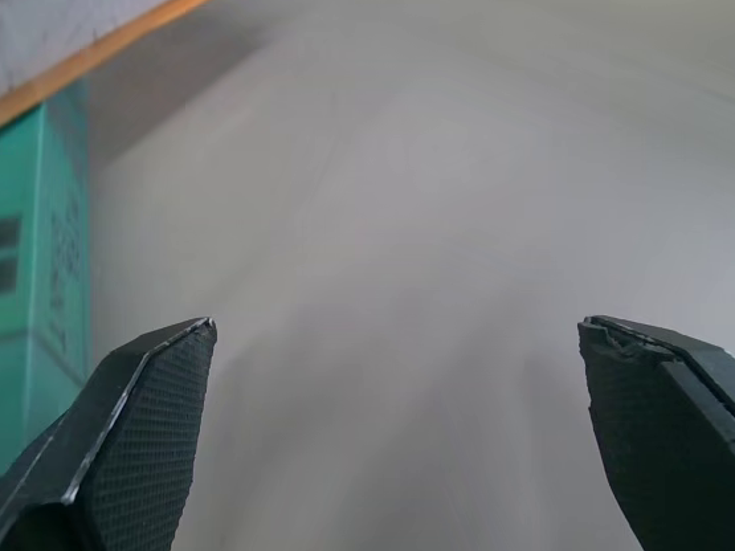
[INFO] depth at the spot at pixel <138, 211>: 15.4 cm.
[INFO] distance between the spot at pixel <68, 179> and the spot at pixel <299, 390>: 8.6 cm.
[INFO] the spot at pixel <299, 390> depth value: 11.9 cm.
